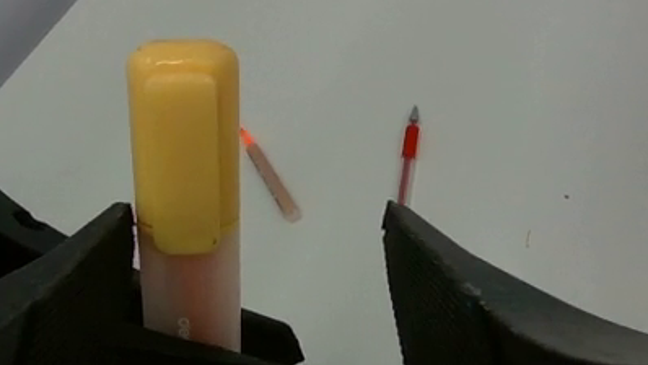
Operator: In the OpenGL convention, where the camera looks down the negative z axis, which object has a z value nearer to zero, the salmon-orange pen at (271, 176) or the yellow-orange pen cap at (183, 149)?
Robot: The yellow-orange pen cap
Operator: For which would a laser rangefinder at the camera measure a shorter light flight time: the yellow-orange pen cap at (183, 149) or the dark red pen at (409, 155)?
Robot: The yellow-orange pen cap
Operator: A tool is carried from the dark red pen at (409, 155) straight over to the salmon-orange pen at (271, 176). Does it head left or right in the picture?
Robot: Left
Operator: Between the claim that the yellow-orange pen cap at (183, 149) is further left than the dark red pen at (409, 155) and the claim that the dark red pen at (409, 155) is further left than the yellow-orange pen cap at (183, 149), which is correct, the first claim or the second claim?
Robot: The first claim
